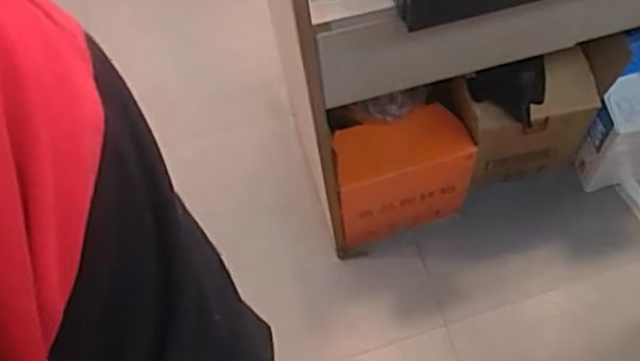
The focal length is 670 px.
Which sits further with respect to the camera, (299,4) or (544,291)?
(544,291)

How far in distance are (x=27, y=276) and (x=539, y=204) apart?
129.5 centimetres

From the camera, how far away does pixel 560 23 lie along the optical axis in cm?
82.8

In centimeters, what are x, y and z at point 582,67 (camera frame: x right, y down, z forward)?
(47.2, -20.2, 115.6)

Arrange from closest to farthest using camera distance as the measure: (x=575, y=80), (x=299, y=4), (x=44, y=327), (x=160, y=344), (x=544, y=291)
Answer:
(x=44, y=327), (x=160, y=344), (x=299, y=4), (x=575, y=80), (x=544, y=291)

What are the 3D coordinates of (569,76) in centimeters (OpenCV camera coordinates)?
(44.9, -18.7, 115.9)

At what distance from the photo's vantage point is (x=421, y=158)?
3.757 ft

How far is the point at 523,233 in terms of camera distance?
1364 millimetres

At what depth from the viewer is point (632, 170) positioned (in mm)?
1340

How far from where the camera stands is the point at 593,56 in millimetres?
1140

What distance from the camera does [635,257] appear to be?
1315 mm

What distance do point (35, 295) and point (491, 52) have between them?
0.740 meters

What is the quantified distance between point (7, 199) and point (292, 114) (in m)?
1.371

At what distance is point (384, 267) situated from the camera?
53.58 inches

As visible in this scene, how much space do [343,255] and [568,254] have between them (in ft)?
1.526

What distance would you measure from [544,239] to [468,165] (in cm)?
30.8

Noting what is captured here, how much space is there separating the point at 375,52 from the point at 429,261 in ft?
2.147

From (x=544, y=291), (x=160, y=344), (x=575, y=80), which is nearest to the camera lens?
(x=160, y=344)

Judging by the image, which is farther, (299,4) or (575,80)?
(575,80)

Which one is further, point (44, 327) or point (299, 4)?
point (299, 4)

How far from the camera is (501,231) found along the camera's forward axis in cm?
136.7

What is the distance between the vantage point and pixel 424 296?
1320mm

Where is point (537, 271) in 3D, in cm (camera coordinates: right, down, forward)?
(44.8, 18.6, 133.0)
